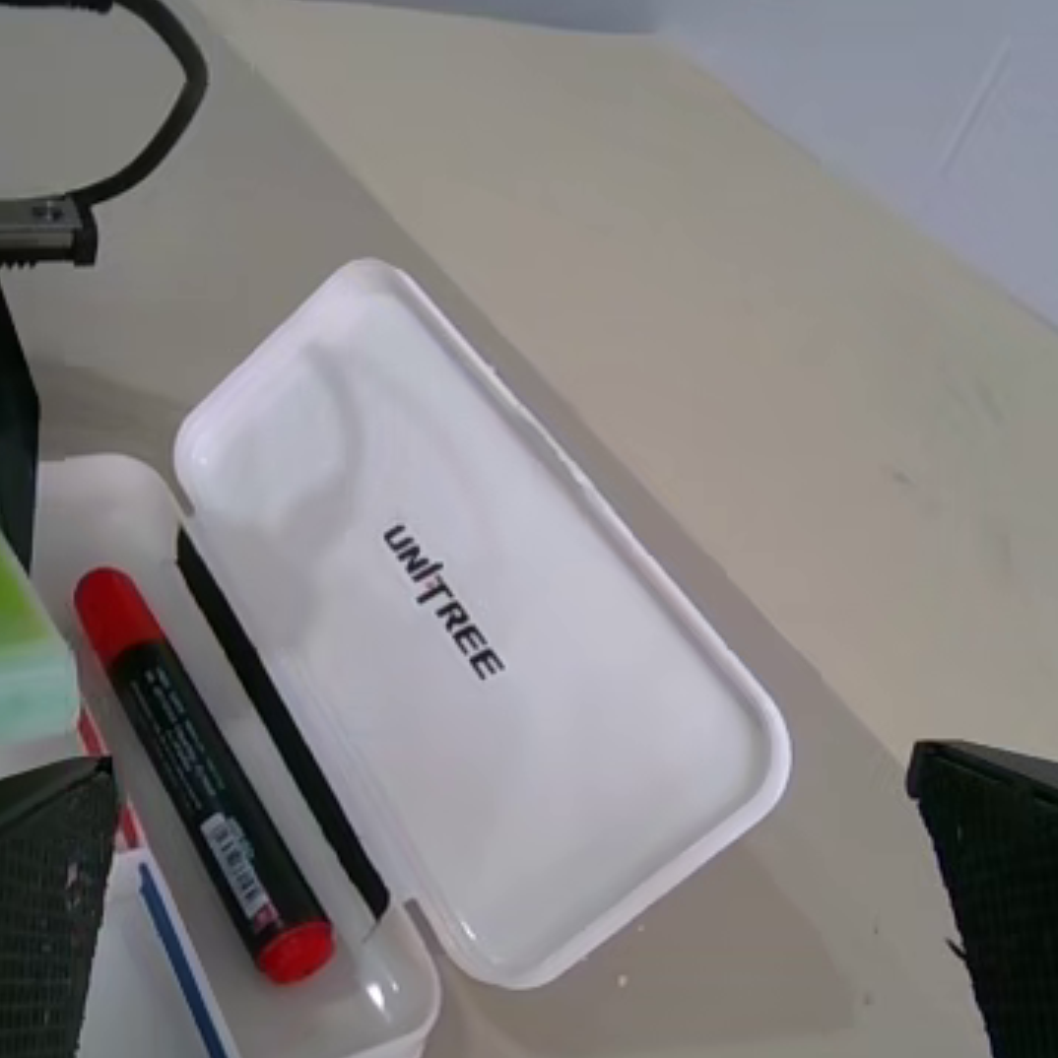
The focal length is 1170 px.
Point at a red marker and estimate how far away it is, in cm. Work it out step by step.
Pixel: (276, 911)
Opposite edges: (168, 791), (232, 755)
Span in pixels = √((232 - 168)² + (791 - 755)²) = 73 px
Physical span ≈ 1.7 cm
Depth = focal length · physical span / span in pixels = 1170 · 1.7 / 73 = 27.2 cm
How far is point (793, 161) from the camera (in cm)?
79.6
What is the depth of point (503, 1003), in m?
0.272
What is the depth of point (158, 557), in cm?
34.1
